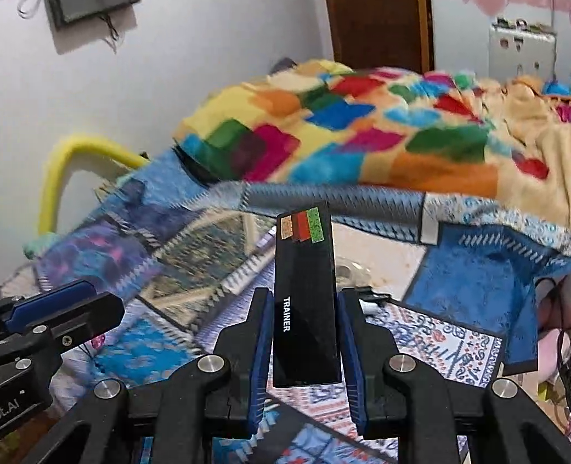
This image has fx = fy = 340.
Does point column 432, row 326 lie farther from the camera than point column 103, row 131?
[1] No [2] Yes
1

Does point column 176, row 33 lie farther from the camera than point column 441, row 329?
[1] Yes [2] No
1

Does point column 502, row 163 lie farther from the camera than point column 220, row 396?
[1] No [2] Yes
2

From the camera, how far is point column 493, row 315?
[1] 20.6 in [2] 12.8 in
2

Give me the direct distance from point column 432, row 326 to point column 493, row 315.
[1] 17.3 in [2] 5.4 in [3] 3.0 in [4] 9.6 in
3

